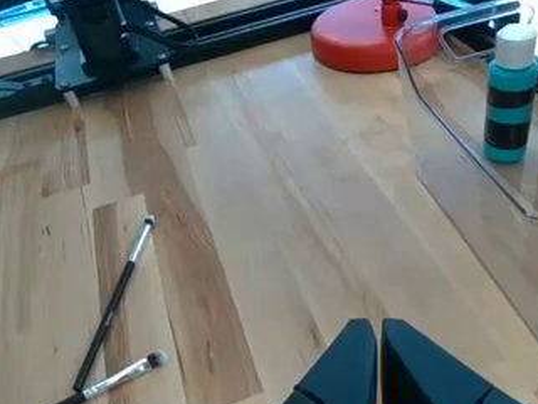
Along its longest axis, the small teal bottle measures 10.4 cm.
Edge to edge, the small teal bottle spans 3.2 cm.
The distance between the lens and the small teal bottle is 37.6 cm.
